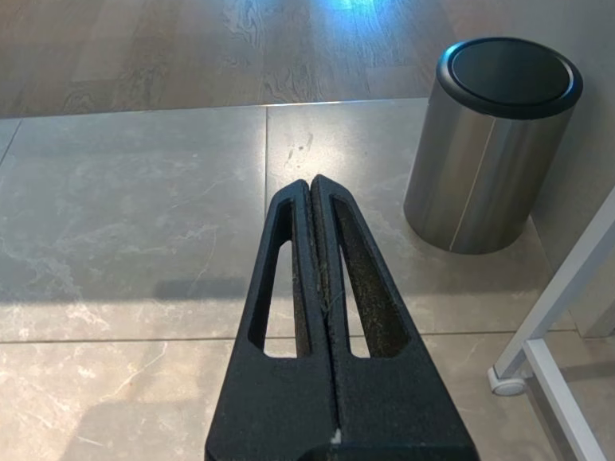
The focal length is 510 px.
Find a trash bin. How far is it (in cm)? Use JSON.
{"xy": [507, 91], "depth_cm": 71.7}
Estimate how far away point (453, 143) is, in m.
0.761
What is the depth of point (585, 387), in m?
0.740
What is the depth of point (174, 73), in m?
1.287
